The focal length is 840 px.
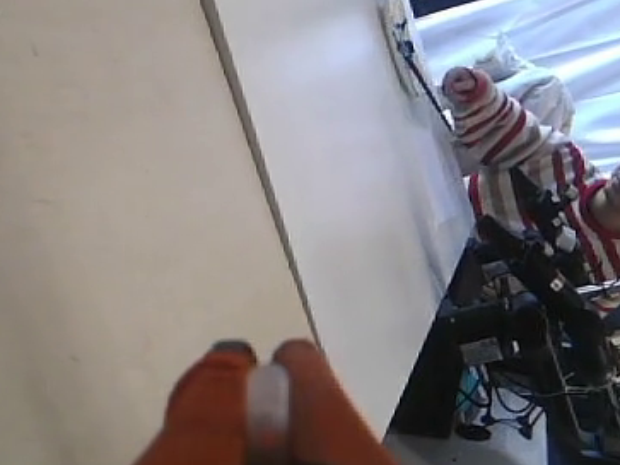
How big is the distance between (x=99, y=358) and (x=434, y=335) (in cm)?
108.5

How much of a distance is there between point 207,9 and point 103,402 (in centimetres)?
47.1

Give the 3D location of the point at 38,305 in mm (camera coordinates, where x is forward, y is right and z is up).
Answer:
(461, -150, -40)

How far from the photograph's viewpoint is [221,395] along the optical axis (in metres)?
0.098

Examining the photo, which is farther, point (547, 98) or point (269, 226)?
point (547, 98)

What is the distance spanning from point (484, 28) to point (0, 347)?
137.04 inches

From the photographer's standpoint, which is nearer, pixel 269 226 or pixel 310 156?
pixel 269 226

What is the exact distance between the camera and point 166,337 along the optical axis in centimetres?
58.3

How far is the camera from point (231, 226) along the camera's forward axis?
742mm

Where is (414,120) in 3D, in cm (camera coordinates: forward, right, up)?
(179.4, 22.1, 23.9)

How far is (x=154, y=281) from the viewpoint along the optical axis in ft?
1.927

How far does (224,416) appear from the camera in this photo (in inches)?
3.70

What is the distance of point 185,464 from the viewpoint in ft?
0.275

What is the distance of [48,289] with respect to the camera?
1.550ft

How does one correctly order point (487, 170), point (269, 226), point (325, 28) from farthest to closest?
point (487, 170)
point (325, 28)
point (269, 226)

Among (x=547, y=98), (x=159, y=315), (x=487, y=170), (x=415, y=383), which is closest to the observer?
(x=159, y=315)

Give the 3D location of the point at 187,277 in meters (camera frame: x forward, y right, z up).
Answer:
(0.636, -0.093, -0.034)

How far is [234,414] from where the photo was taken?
0.316 ft

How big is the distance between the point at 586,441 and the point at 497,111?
0.832 metres

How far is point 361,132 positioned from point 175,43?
603 mm

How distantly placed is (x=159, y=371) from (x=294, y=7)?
27.59 inches

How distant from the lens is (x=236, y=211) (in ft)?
2.507

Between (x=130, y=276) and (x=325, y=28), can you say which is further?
(x=325, y=28)
